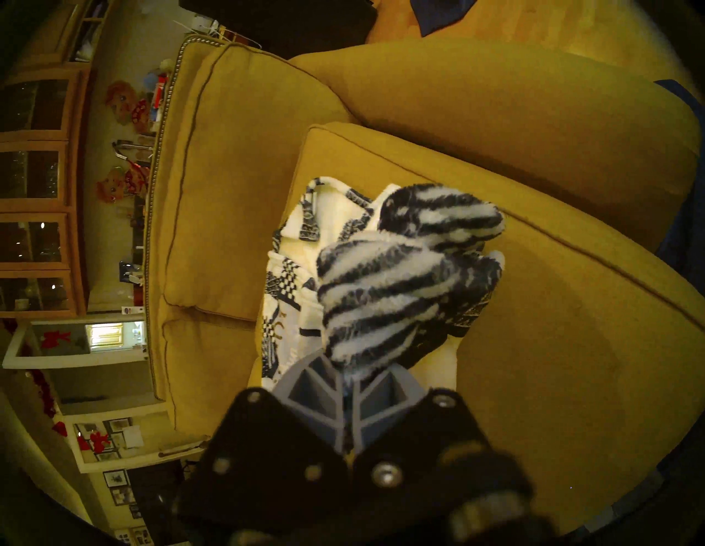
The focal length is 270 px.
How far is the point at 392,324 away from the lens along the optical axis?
9.5 centimetres

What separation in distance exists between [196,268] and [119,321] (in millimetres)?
2193

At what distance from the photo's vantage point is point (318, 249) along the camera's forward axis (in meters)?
0.407

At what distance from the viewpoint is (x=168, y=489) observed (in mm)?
3103

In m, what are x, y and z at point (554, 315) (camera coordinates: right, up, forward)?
(0.189, -0.042, 0.223)

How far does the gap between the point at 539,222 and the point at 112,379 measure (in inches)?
168.87

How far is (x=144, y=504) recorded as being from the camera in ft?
9.338

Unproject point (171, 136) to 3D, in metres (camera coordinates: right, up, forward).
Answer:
(-0.453, 0.345, 0.622)

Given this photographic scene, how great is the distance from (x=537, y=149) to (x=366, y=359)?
1.065ft

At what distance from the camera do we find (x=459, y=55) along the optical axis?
0.314 metres

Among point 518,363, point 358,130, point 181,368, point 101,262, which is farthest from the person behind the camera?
point 101,262

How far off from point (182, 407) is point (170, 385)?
0.115m

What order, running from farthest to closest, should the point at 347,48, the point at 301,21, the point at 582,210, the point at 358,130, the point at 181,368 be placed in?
the point at 301,21, the point at 181,368, the point at 347,48, the point at 358,130, the point at 582,210

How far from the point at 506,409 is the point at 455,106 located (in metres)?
0.373

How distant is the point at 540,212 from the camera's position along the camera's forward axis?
250 millimetres

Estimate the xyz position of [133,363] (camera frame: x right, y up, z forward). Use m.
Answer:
(-2.796, -1.218, 3.103)

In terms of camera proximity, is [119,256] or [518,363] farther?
[119,256]

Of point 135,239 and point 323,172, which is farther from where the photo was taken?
point 135,239

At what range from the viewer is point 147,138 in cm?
158.8

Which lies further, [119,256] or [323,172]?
[119,256]

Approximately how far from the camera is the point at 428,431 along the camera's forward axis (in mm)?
64

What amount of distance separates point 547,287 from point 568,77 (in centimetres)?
22.4

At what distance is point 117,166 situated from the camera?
1.573 m
